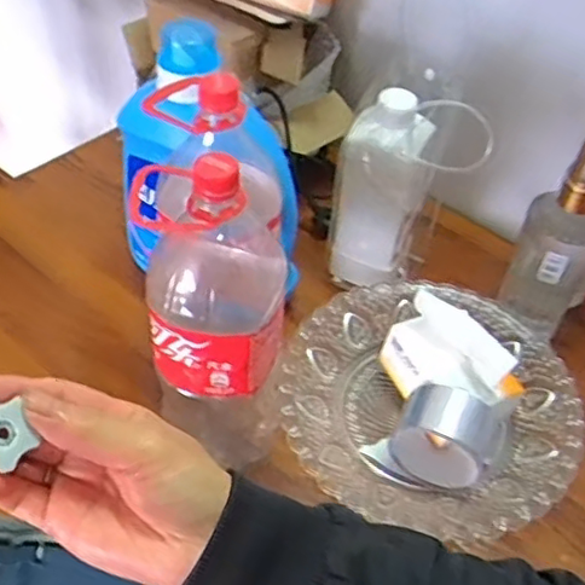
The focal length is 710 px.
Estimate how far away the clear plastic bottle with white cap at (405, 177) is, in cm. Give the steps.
Opposite edges: (464, 103), (332, 281)
True size ≈ 23.9 cm
Size in pixels = √((464 − 332)² + (281 − 103)²) = 222 px
Depth = focal length × true size / size in pixels = 710 × 23.9 / 222 = 76.4 cm
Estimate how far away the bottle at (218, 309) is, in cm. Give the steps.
Opposite edges: (196, 161), (244, 466)
True size ≈ 24.5 cm
Size in pixels = √((244 − 196)² + (466 − 161)²) = 309 px
Depth = focal length × true size / size in pixels = 710 × 24.5 / 309 = 56.3 cm
